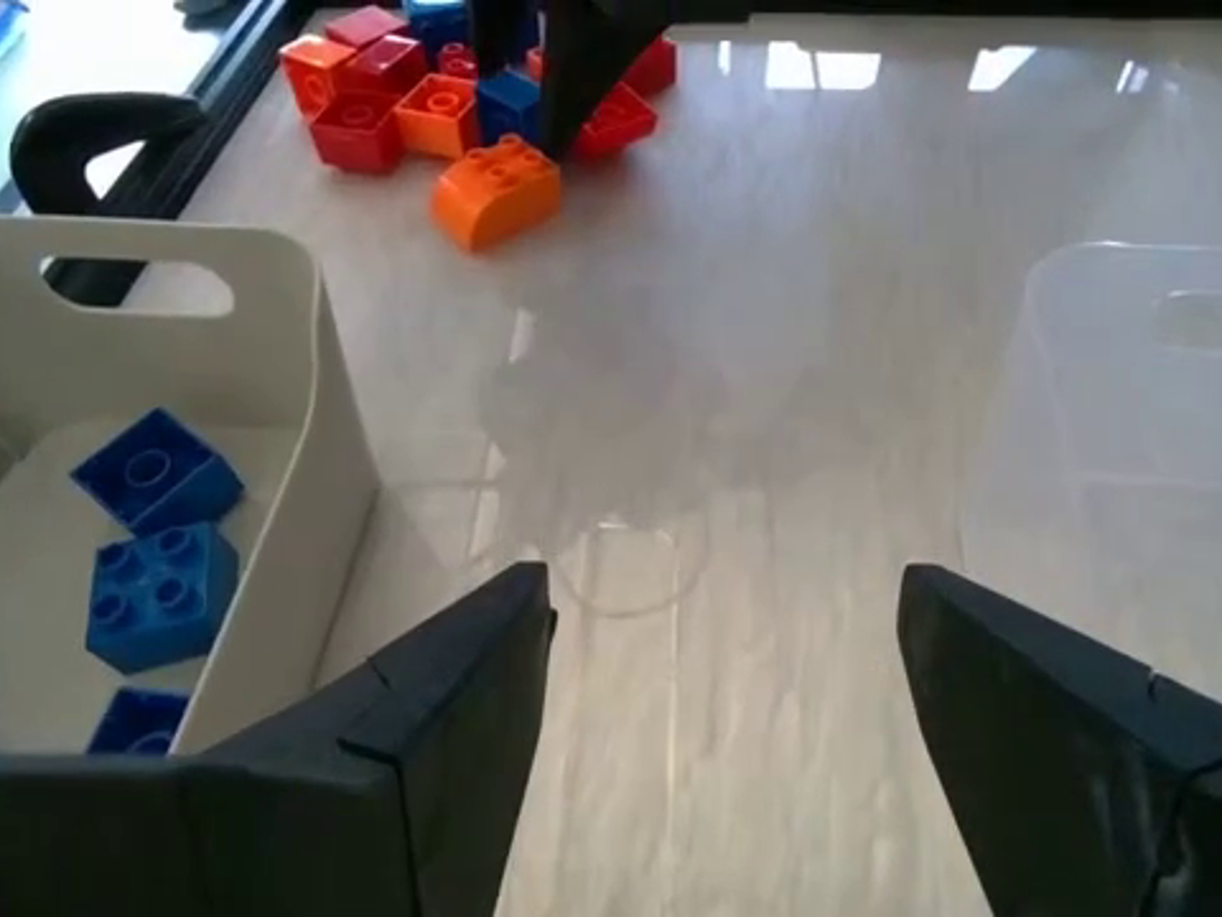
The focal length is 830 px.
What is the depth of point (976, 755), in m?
0.085
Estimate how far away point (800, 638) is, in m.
0.232
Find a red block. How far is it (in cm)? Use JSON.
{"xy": [352, 128], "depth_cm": 35.4}
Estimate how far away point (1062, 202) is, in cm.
34.5
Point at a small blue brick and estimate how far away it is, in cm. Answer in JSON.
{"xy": [166, 574], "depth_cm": 22.0}
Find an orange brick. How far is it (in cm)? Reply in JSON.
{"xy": [495, 202], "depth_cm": 32.4}
